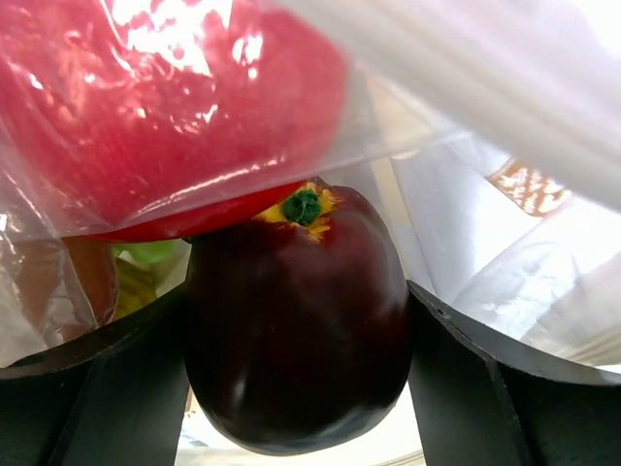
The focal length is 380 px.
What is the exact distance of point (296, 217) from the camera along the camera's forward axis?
0.105m

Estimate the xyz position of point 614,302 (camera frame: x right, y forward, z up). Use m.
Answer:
(0.106, 0.130, -0.023)

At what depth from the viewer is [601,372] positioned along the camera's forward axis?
6.6 cm

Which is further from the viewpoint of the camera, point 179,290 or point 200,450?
point 200,450

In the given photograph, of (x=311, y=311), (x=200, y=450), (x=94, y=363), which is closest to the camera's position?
(x=94, y=363)

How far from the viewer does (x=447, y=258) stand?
14.4cm

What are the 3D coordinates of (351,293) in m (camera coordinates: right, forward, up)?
(0.011, 0.100, -0.015)

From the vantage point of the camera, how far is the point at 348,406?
0.324 feet

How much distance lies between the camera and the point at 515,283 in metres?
0.139

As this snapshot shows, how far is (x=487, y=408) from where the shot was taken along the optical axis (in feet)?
0.247

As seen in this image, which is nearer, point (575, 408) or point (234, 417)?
point (575, 408)

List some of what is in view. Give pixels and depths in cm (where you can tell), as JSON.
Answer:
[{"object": "dark maroon fruit", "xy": [296, 329], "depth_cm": 9.6}, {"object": "tomato", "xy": [165, 106]}]

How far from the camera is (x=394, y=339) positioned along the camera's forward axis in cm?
10.6

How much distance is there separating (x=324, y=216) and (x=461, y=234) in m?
0.061

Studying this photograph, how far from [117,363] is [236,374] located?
1.16 inches

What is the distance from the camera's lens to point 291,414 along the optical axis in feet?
0.312

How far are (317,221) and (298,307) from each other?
0.024m
